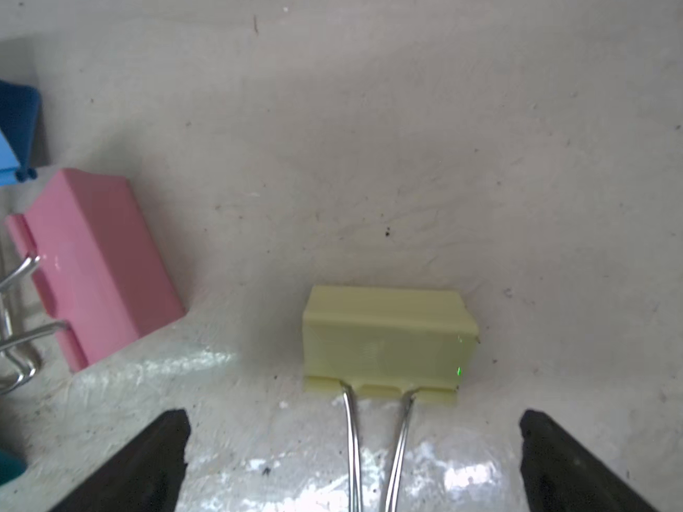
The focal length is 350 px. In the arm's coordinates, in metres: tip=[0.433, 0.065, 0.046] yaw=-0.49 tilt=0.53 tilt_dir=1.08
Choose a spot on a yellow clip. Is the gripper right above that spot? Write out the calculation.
Yellow clip: pixel (387, 338)
Where the gripper would land: (355, 395)
Gap right in the image ≈ 0.009 m
Gap up in the image ≈ 0.023 m
Image right, in the arm's axes = (cos(yaw), sin(yaw)) = (cos(-0.49), sin(-0.49)) = (0.882, -0.471)
Image up, in the arm's axes = (-sin(yaw), cos(yaw)) = (0.471, 0.882)
Move = gap right * image right + gap up * image up = 0.009 * (0.882, -0.471) + 0.023 * (0.471, 0.882) = (0.019, 0.016) m
Target = tip + move = (0.433, 0.065) + (0.019, 0.016) = (0.452, 0.081) m
Distance to move = sqrt(0.019^2 + 0.016^2) = 0.025 m
Lined up (within 0.02 m)? 0.025 >= 0.02, so no
